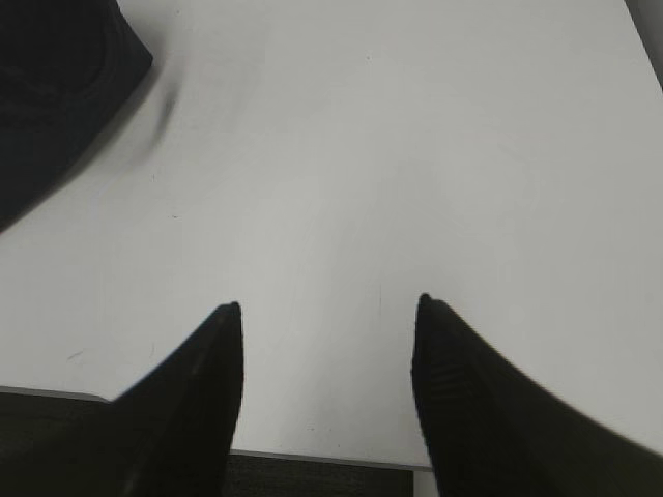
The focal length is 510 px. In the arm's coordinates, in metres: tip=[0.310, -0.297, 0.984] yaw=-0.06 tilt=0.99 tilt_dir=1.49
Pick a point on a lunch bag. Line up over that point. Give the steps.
Lunch bag: at (57, 93)
Where the gripper would land: (314, 467)
Offset right in the image ≈ -0.184 m
Offset up in the image ≈ 0.236 m
Image right, in the arm's axes = (cos(yaw), sin(yaw)) = (cos(-0.06), sin(-0.06)) = (0.998, -0.060)
Image up, in the arm's axes = (-sin(yaw), cos(yaw)) = (0.060, 0.998)
Move = offset right * image right + offset up * image up = -0.184 * (0.998, -0.060) + 0.236 * (0.060, 0.998) = (-0.169, 0.247) m
Target = tip + move = (0.310, -0.297) + (-0.169, 0.247) = (0.141, -0.050) m
Distance to move = sqrt((-0.169)^2 + 0.247^2) = 0.299 m
Lined up before moving (within 0.02 m)? 0.299 >= 0.02, so no
